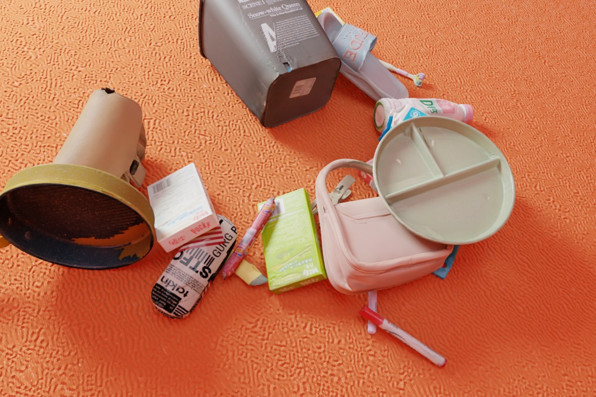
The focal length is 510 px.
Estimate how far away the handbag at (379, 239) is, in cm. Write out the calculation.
Opposite edges: (321, 247), (453, 247)
Physical span ≈ 20.7 cm
Apparent span = 453 - 321 = 132 px
Distance from the camera = focal length × physical span / apparent span = 510 × 20.7 / 132 = 80.0 cm
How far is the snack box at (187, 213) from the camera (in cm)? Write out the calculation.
Opposite edges: (156, 237), (213, 206)
Physical span ≈ 9.9 cm
Apparent span = √((213 - 156)² + (237 - 206)²) = 65 px
Distance from the camera = focal length × physical span / apparent span = 510 × 9.9 / 65 = 77.7 cm
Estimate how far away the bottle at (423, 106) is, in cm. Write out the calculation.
Opposite edges: (373, 118), (472, 106)
Physical span ≈ 19.5 cm
Apparent span = √((472 - 373)² + (118 - 106)²) = 100 px
Distance from the camera = focal length × physical span / apparent span = 510 × 19.5 / 100 = 99.5 cm
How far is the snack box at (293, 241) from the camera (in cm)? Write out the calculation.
Opposite edges: (279, 195), (299, 287)
Physical span ≈ 14.7 cm
Apparent span = √((299 - 279)² + (287 - 195)²) = 94 px
Distance from the camera = focal length × physical span / apparent span = 510 × 14.7 / 94 = 79.8 cm
